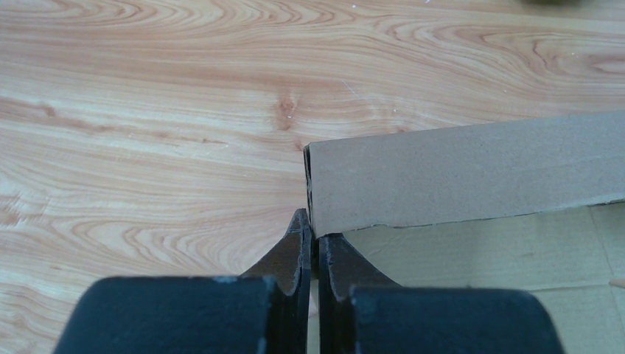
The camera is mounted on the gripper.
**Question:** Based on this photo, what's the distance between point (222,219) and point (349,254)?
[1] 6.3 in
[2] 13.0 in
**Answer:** [1] 6.3 in

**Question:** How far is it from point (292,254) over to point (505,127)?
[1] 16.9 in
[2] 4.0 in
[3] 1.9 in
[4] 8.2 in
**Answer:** [2] 4.0 in

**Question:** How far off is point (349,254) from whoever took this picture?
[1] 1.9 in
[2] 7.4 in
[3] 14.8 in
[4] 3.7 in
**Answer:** [4] 3.7 in

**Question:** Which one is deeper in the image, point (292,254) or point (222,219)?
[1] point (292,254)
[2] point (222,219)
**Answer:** [2] point (222,219)

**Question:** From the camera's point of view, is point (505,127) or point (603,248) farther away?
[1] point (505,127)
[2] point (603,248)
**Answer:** [2] point (603,248)

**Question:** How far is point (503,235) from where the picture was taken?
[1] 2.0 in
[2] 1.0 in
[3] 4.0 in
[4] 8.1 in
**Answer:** [4] 8.1 in

